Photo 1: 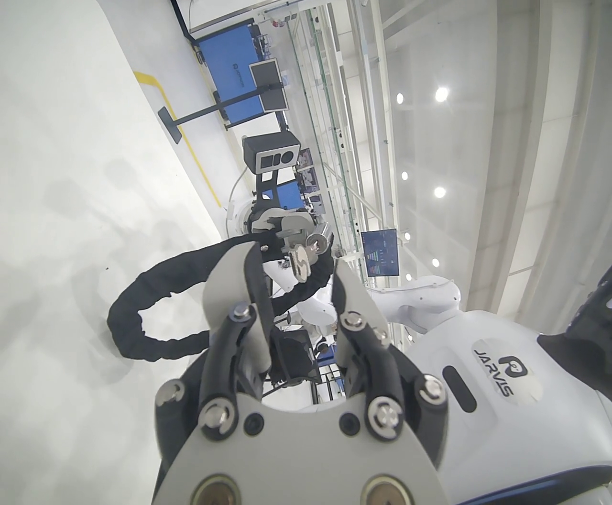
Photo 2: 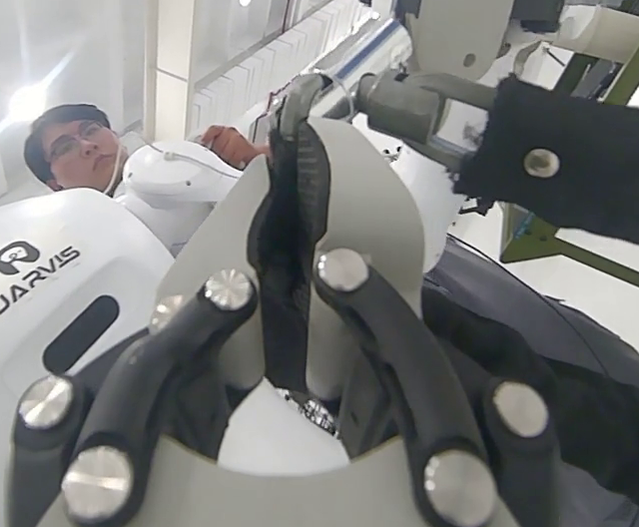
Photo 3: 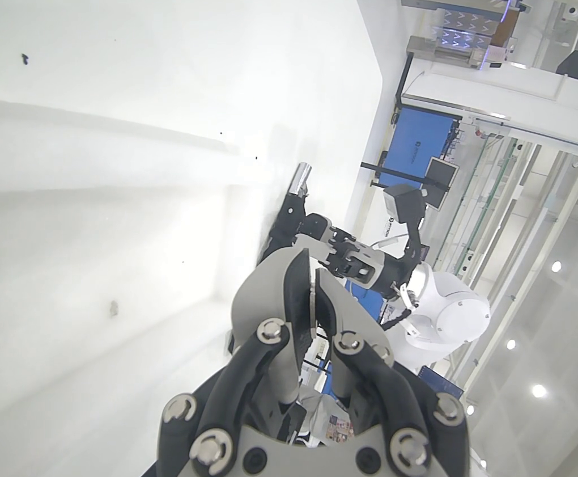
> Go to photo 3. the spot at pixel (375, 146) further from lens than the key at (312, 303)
yes
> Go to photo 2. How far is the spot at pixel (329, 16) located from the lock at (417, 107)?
I get 704.5 cm.
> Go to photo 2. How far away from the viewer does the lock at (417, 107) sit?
About 12.2 cm.
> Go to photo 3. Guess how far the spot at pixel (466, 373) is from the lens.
Estimated at 458.5 cm.
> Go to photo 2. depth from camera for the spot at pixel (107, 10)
It's 400.4 cm away.
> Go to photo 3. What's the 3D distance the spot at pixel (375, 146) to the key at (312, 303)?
My estimate is 420.7 cm.
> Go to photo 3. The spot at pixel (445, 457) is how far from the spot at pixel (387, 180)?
Somewhere around 457.4 cm.
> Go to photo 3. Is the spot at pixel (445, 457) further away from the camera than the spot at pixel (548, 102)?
no
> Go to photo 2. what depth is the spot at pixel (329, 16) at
About 628.7 cm from the camera.
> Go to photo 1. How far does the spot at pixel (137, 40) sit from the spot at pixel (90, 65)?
Just about 241.1 cm.
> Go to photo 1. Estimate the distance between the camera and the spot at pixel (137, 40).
It's roughly 176.8 cm from the lens.
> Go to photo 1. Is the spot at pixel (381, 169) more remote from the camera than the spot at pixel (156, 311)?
yes
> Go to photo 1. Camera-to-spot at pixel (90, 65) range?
Close to 32.0 cm.
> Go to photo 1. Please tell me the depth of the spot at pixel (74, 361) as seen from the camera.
I'd say 20.2 cm.
